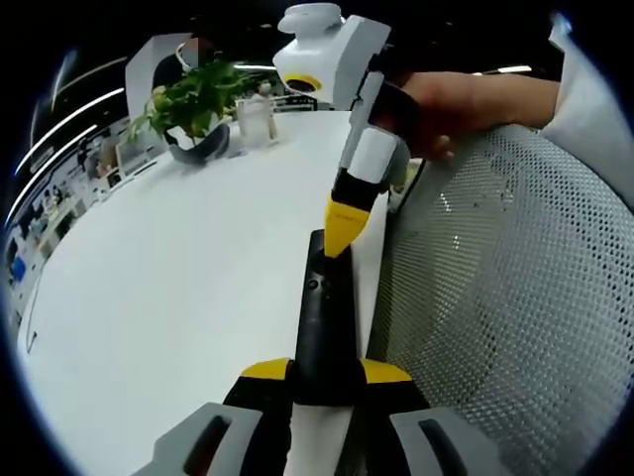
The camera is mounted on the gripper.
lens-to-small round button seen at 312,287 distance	15.1 cm
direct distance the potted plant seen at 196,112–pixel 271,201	41.9 cm
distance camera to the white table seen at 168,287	17.1 cm
